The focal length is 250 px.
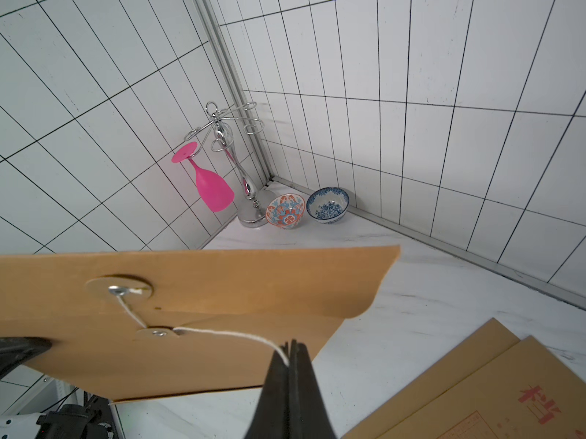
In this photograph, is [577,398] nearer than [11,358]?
No

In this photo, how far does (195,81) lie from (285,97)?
262 millimetres

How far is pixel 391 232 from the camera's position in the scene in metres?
0.635

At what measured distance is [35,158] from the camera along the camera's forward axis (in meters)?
0.503

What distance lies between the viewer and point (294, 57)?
550 millimetres

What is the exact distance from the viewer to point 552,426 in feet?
1.163

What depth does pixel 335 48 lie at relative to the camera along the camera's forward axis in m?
0.472

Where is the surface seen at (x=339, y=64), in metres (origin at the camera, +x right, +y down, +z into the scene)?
(0.092, -0.285, 0.486)

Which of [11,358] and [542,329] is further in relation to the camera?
[542,329]

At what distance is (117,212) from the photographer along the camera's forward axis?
0.649 m

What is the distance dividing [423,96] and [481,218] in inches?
9.65

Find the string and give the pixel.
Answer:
(233, 333)

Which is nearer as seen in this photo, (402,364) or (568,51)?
(568,51)

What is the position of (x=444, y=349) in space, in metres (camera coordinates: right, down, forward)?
(0.273, 0.219, 0.447)

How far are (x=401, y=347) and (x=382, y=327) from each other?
0.046 meters

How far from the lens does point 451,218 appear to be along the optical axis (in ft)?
1.705

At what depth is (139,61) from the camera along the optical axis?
0.580 metres

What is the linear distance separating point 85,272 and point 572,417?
597 mm
